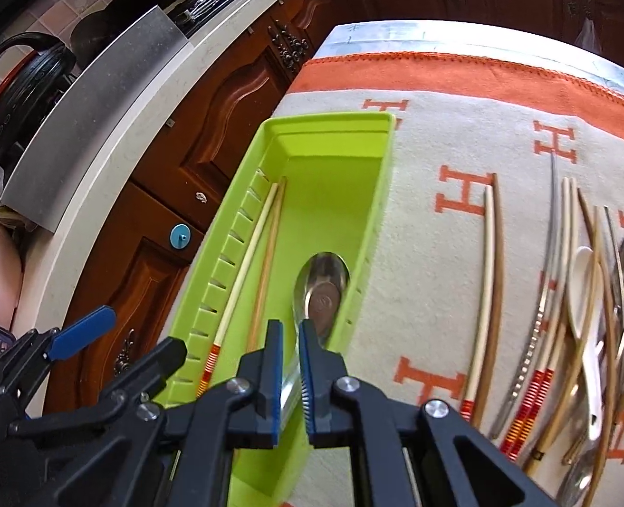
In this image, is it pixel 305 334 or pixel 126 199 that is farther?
pixel 126 199

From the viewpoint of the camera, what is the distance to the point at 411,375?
163mm

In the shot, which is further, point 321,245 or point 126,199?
point 126,199

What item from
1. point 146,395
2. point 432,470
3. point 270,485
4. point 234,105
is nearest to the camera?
point 432,470

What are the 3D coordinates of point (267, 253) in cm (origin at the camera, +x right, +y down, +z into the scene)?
(-3.5, 0.0, 23.2)

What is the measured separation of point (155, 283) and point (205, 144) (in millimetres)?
221

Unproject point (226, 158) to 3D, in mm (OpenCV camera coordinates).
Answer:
(-136, -153, 438)

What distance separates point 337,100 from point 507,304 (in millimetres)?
255

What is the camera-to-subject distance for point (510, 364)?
0.460 ft

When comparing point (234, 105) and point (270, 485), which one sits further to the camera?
point (234, 105)

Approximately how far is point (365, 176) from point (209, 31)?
340mm

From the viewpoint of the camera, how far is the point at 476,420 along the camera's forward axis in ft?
0.435

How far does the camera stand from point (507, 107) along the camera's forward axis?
0.206 metres

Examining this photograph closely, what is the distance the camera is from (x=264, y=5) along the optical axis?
370mm

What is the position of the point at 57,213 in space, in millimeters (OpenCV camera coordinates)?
(-302, -49, 247)

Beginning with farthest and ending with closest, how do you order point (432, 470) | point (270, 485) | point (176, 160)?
point (176, 160) > point (270, 485) > point (432, 470)

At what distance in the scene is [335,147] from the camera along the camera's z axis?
0.240 metres

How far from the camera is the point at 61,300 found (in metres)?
0.227

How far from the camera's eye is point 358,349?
0.182m

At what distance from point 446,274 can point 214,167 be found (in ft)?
1.228

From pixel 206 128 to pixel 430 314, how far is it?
0.391 metres

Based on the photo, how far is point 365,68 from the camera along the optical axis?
0.962ft

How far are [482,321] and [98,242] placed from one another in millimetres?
387
